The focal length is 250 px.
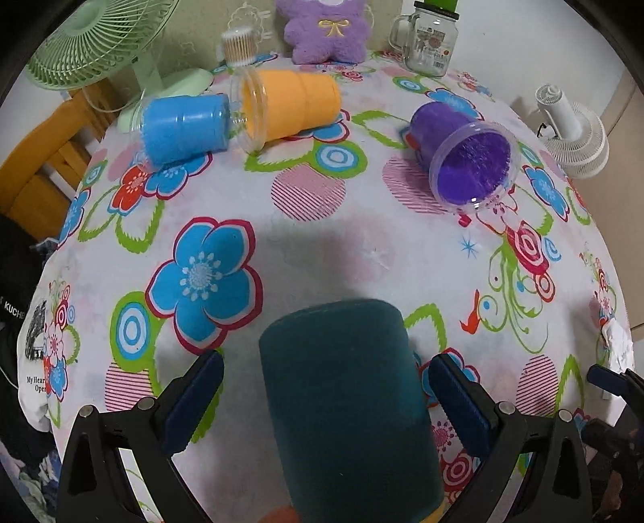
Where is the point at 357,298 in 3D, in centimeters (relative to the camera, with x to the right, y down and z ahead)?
(2.0, 1.0, 14.4)

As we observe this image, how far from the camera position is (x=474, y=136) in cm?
15.0

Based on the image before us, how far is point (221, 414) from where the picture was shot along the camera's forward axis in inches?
4.65

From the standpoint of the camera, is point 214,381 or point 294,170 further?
point 294,170

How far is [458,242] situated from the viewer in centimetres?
15.9

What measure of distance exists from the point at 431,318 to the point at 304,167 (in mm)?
144

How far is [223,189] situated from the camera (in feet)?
0.568

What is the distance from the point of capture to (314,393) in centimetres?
8.3

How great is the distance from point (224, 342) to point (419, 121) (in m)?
0.214

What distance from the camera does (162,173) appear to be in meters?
0.184

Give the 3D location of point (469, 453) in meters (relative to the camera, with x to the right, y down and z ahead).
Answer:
(0.052, 0.062, 0.061)

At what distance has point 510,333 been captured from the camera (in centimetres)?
13.5

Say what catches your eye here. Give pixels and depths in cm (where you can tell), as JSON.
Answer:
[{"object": "white fan", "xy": [571, 133]}, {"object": "purple cup", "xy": [462, 157], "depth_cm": 17.8}, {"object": "glass jar", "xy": [430, 40]}, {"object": "blue cup", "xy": [183, 126], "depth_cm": 14.6}, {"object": "small container", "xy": [239, 44]}, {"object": "flowered tablecloth", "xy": [322, 241], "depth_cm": 15.7}]

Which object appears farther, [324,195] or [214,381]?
[324,195]

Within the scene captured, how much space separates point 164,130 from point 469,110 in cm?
37.0

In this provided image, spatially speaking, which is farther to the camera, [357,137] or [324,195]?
[357,137]

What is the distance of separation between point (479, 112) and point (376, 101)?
0.169 metres

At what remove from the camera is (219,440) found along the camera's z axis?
0.112 meters
